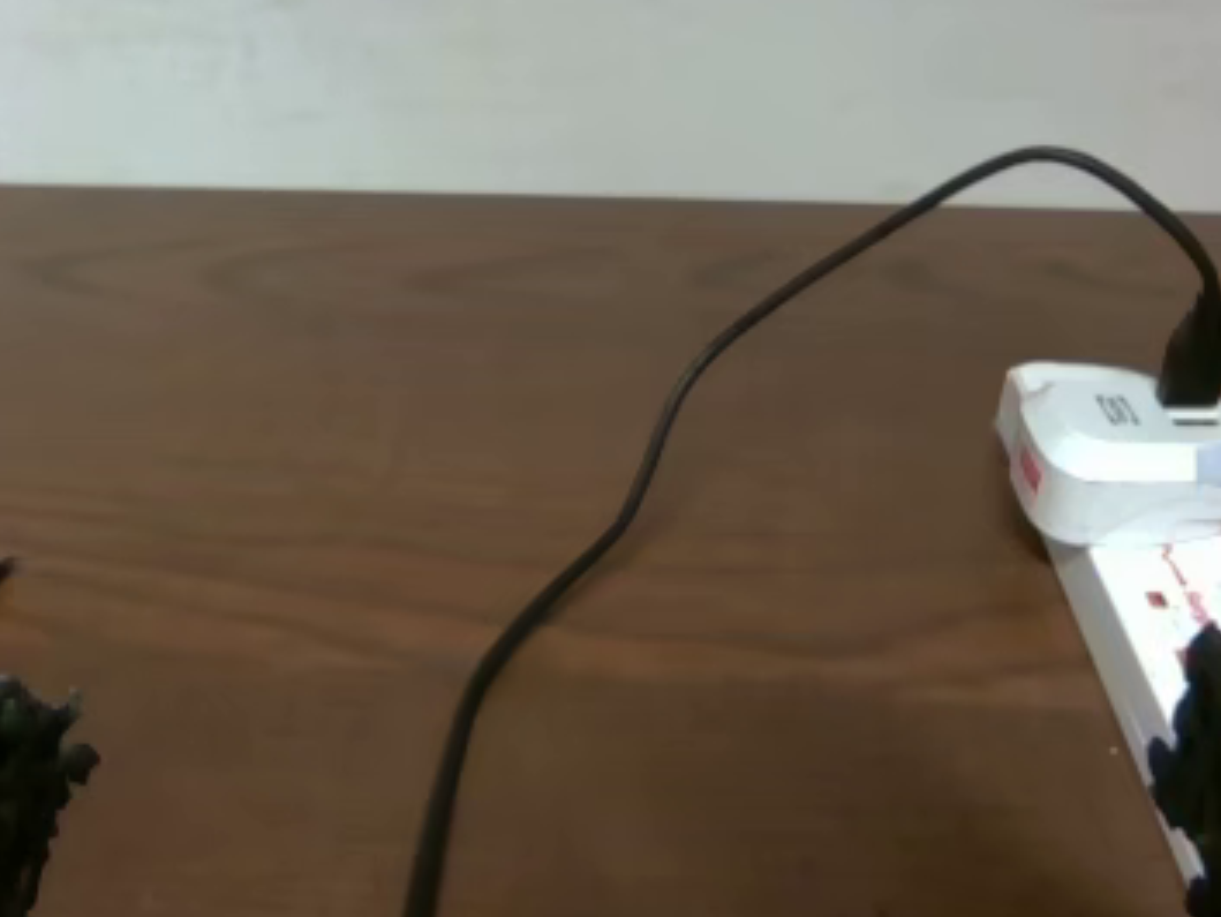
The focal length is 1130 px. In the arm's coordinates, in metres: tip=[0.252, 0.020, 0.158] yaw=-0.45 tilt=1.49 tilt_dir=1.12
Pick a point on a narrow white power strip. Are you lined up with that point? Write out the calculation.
Narrow white power strip: at (1143, 479)
Spot straight below the gripper: below the picture
Error right in the picture ≈ 0.154 m
Error up in the picture ≈ 0.194 m
Picture right, in the arm's axes = (cos(yaw), sin(yaw)) = (cos(-0.45), sin(-0.45)) = (0.900, -0.435)
Picture up, in the arm's axes = (-sin(yaw), cos(yaw)) = (0.435, 0.900)
Move = error right · picture right + error up · picture up = 0.154 · (0.900, -0.435) + 0.194 · (0.435, 0.900) = (0.223, 0.108) m
Goal = tip + move = (0.252, 0.020) + (0.223, 0.108) = (0.475, 0.128) m
Length of the move = √(0.223² + 0.108²) = 0.248 m
Lined up (within 0.02 m)? 0.248 ≥ 0.02, so no
